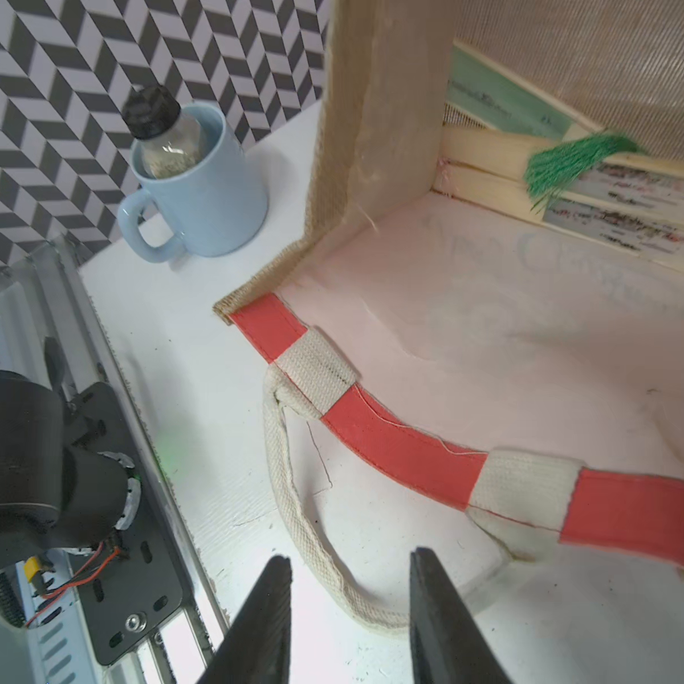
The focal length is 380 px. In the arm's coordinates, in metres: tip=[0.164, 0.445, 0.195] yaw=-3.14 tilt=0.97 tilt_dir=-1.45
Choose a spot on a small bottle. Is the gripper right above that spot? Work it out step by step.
Small bottle: at (174, 150)
Where the gripper would land: (354, 570)
Error right in the picture: about -0.133 m
Error up in the picture: about 0.290 m
Picture right, in the arm's axes = (cos(yaw), sin(yaw)) = (cos(-3.14), sin(-3.14)) = (-1.000, -0.002)
Picture up, in the arm's axes = (-sin(yaw), cos(yaw)) = (0.002, -1.000)
Move = error right * picture right + error up * picture up = -0.133 * (-1.000, -0.002) + 0.290 * (0.002, -1.000) = (0.134, -0.290) m
Goal = tip + move = (0.164, 0.445) + (0.134, -0.290) = (0.298, 0.155) m
Length of the move = sqrt(0.134^2 + (-0.290)^2) = 0.319 m
Lined up (within 0.02 m)? 0.319 >= 0.02, so no
